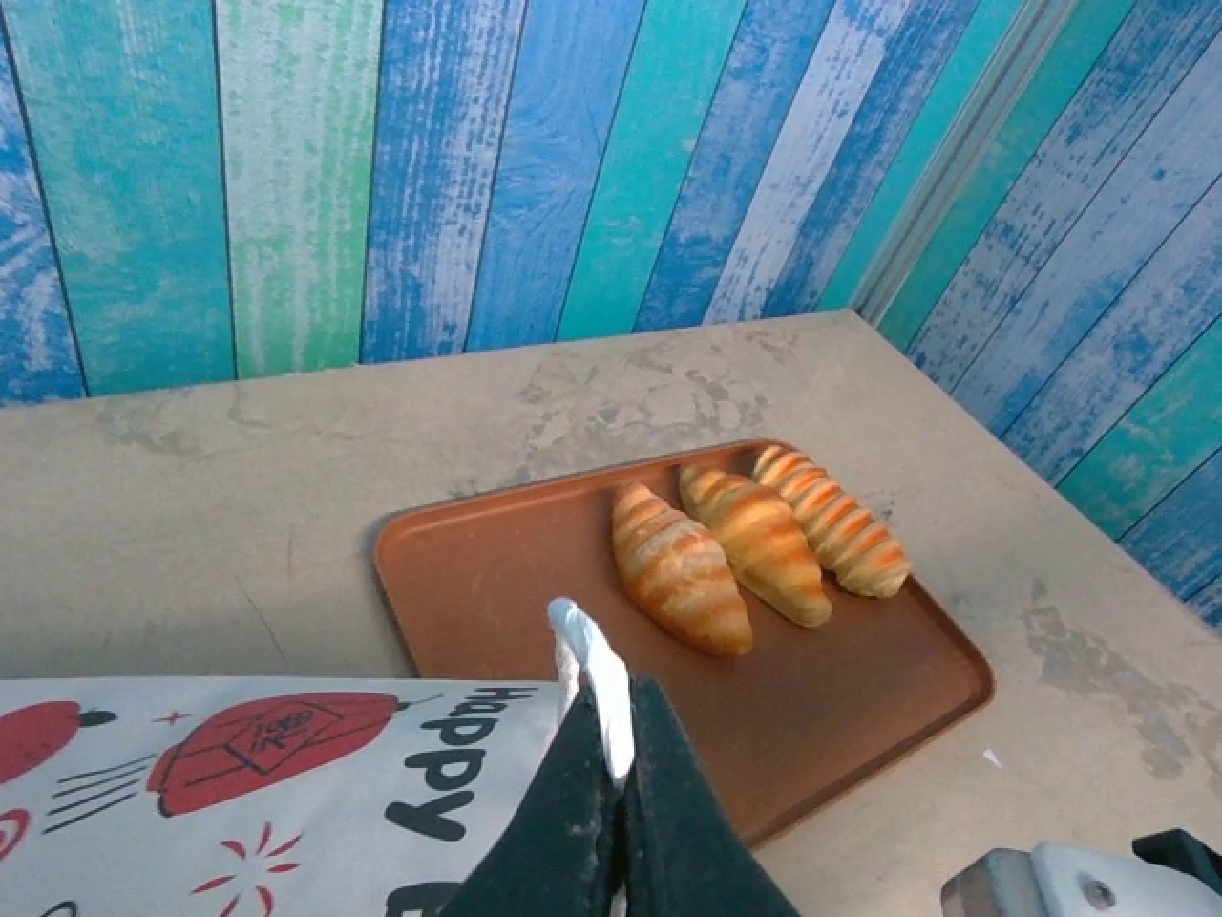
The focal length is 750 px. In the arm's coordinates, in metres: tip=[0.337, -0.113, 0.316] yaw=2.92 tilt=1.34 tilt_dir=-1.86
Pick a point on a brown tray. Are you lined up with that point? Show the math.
Brown tray: at (795, 721)
Going straight down, the gripper lands: below the picture
Error right in the picture ~ 0.198 m
Error up in the picture ~ 0.194 m
Picture right, in the arm's axes = (cos(yaw), sin(yaw)) = (cos(2.92), sin(2.92)) = (-0.976, 0.220)
Picture up, in the arm's axes = (-sin(yaw), cos(yaw)) = (-0.220, -0.976)
Move = error right * picture right + error up * picture up = 0.198 * (-0.976, 0.220) + 0.194 * (-0.220, -0.976) = (-0.236, -0.146) m
Target = tip + move = (0.337, -0.113) + (-0.236, -0.146) = (0.101, -0.259) m
Length of the move = sqrt((-0.236)**2 + (-0.146)**2) = 0.278 m
Lined up (within 0.02 m)? 0.278 >= 0.02, so no
